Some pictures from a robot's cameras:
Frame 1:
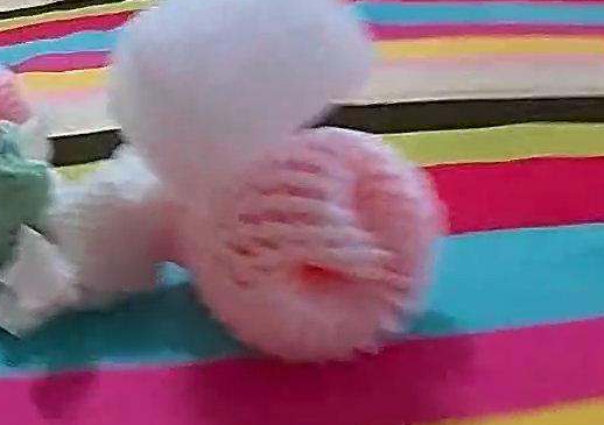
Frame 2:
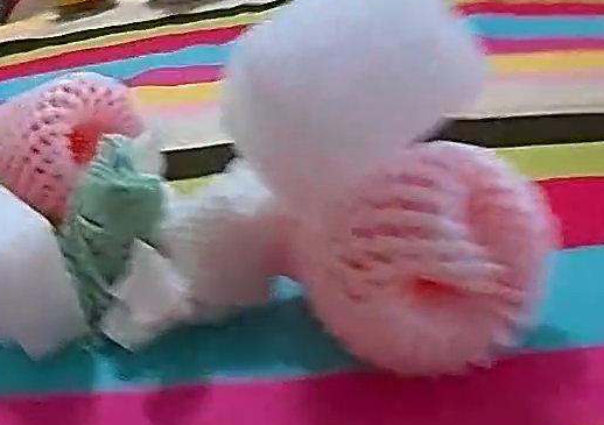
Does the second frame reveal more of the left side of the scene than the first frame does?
Yes
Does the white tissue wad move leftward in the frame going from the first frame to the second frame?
No
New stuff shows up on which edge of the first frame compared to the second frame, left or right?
Right
